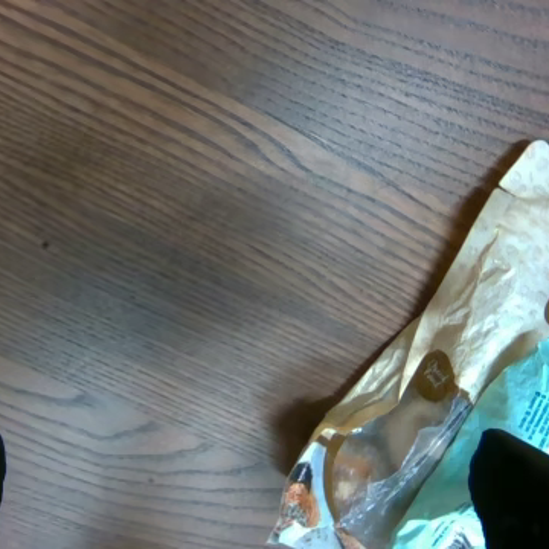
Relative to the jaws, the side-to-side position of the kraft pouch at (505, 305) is 116 millimetres right.
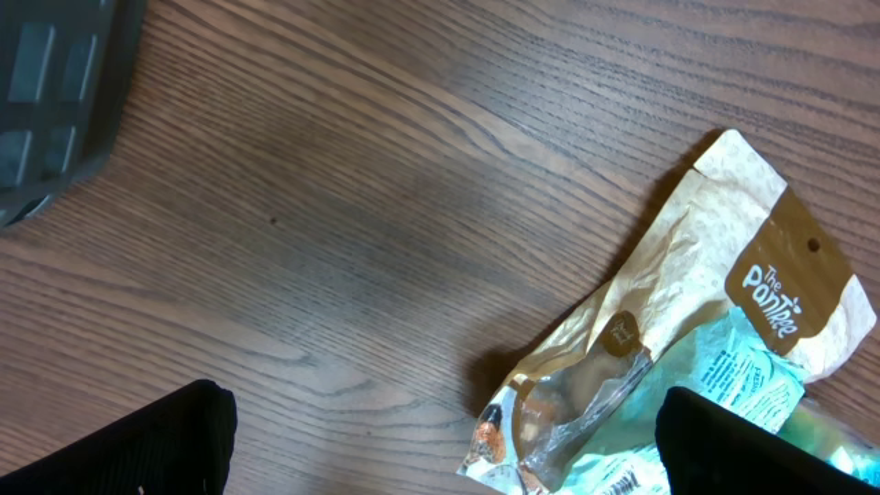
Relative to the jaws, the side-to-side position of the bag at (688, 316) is 116 millimetres right.
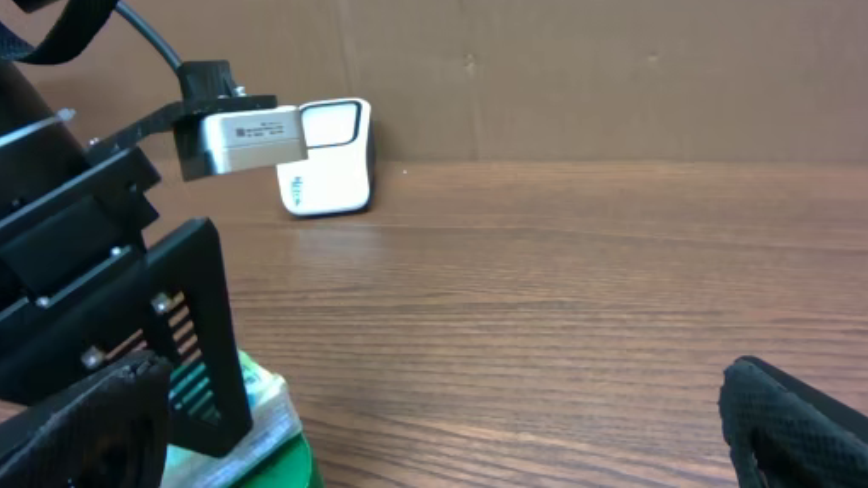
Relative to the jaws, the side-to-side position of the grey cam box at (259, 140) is 73 millimetres left.
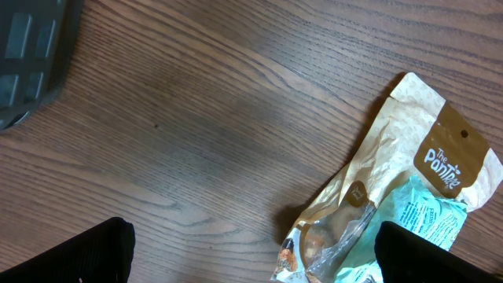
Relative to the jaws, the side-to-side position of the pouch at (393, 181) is 115 millimetres right.
